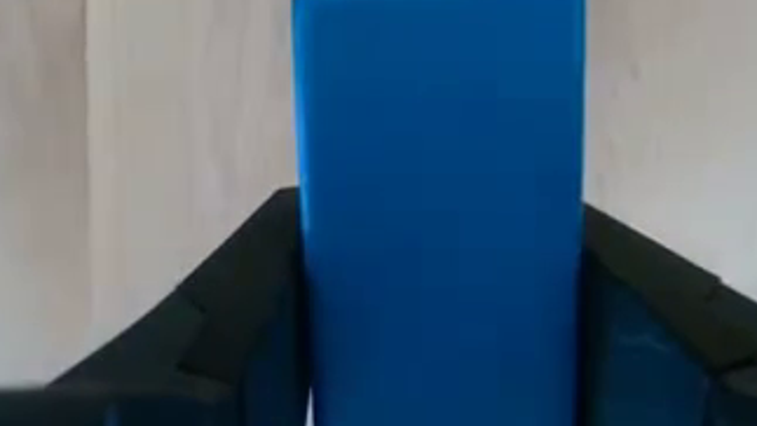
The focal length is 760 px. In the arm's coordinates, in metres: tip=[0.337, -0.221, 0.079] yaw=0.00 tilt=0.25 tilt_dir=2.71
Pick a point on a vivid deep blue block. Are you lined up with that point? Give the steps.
Vivid deep blue block: pixel (437, 62)
Going straight down, the gripper lands at: (418, 236)
Gap right in the image ~ 0.004 m
Gap up in the image ~ 0.030 m
Image right, in the arm's axes = (cos(yaw), sin(yaw)) = (cos(0.00), sin(0.00)) = (1.000, 0.000)
Image up, in the arm's axes = (-sin(yaw), cos(yaw)) = (0.000, 1.000)
Move = gap right * image right + gap up * image up = 0.004 * (1.000, 0.000) + 0.030 * (0.000, 1.000) = (0.004, 0.030) m
Goal = tip + move = (0.337, -0.221) + (0.004, 0.030) = (0.341, -0.191) m
Distance to move = sqrt(0.004**2 + 0.030**2) = 0.030 m
Lined up (within 0.02 m)? 0.030 >= 0.02, so no
